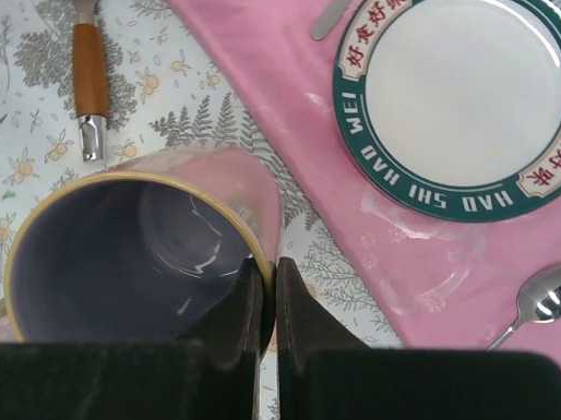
Roughly how far is pixel (482, 217) from the mug at (133, 263) in the actual scene?
Options: 0.240 m | 0.393 m
-> 0.240 m
Of the two, pixel (482, 217) and the mug at (133, 263), which is closest to the camera?
Options: the mug at (133, 263) | pixel (482, 217)
-> the mug at (133, 263)
depth of pixel (408, 182)
Options: 0.150 m | 0.678 m | 0.319 m
-> 0.319 m
